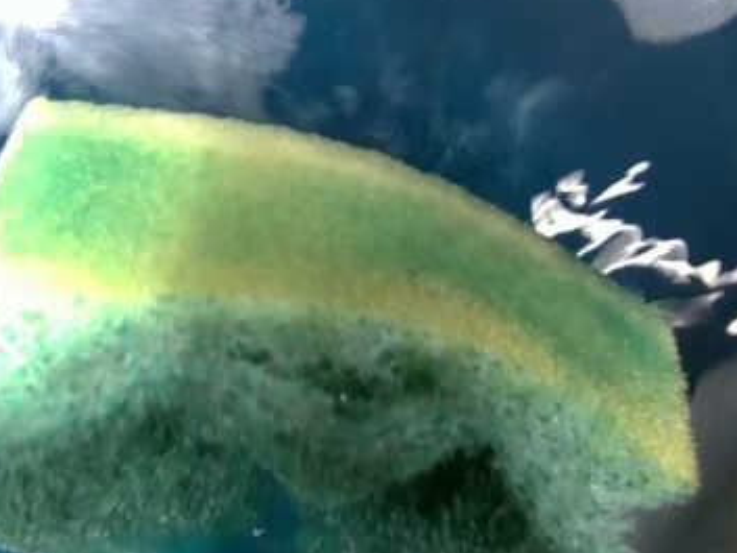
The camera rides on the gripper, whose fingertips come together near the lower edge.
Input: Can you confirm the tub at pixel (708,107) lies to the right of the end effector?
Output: yep
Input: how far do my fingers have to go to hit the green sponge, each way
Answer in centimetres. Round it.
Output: right 0 centimeters; up 4 centimeters; back 2 centimeters
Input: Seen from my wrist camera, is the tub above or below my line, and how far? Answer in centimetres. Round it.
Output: up 6 centimeters
